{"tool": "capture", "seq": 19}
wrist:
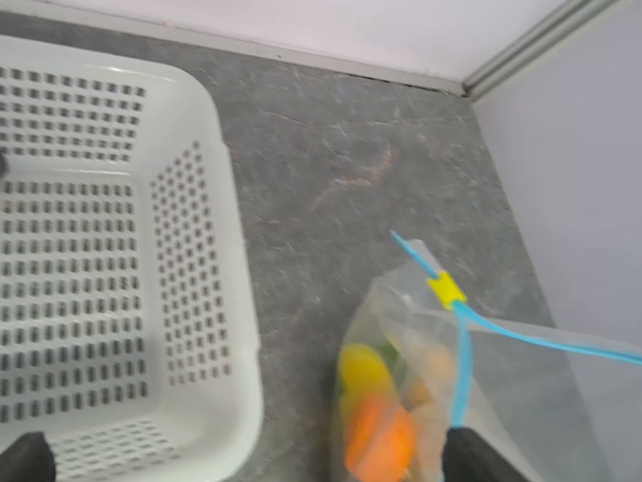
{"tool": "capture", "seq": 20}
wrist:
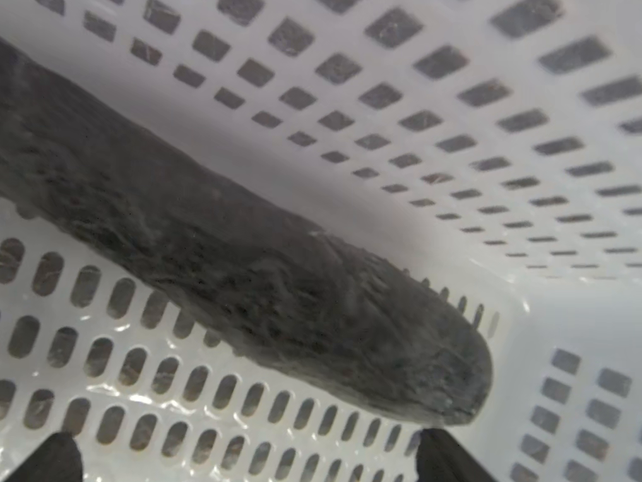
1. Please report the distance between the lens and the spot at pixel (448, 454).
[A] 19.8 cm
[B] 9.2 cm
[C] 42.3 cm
B
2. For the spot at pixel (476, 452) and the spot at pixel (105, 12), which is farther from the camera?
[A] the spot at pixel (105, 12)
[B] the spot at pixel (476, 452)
B
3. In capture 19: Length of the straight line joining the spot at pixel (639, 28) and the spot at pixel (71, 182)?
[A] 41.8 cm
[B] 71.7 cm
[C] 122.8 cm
B
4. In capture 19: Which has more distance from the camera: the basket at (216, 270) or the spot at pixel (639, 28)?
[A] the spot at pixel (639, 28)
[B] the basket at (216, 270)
A
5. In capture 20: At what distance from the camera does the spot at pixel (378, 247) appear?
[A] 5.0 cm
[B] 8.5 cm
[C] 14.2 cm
C
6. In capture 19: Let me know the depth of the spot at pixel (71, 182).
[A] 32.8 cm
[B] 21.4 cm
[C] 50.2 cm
A
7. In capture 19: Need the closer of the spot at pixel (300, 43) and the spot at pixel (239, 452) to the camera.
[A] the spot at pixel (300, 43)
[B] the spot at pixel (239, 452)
B
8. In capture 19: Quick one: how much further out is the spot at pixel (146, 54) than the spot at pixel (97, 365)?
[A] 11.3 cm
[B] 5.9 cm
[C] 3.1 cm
A
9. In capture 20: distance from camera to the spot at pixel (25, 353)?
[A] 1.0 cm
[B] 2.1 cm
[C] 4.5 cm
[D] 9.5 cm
D
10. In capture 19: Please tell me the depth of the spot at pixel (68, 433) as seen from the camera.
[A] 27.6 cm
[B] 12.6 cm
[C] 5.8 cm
A
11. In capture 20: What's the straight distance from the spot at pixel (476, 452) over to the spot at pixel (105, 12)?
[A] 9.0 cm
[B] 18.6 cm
B
